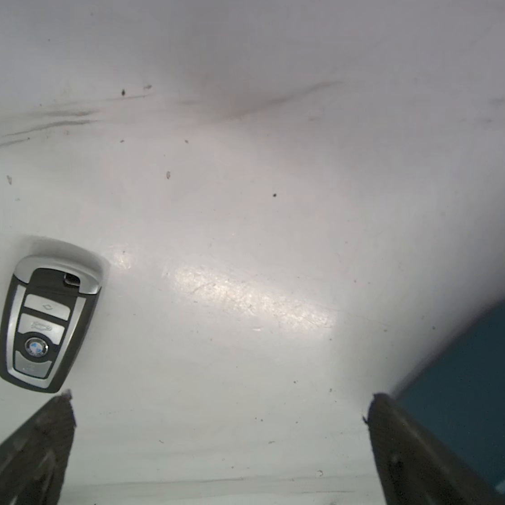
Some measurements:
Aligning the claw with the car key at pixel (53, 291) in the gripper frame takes 7.4cm to the left and 0.0cm up.
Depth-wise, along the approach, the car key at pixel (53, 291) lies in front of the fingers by 5.5cm.
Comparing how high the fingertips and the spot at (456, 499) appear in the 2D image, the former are higher.
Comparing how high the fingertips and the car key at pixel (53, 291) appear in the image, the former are lower.
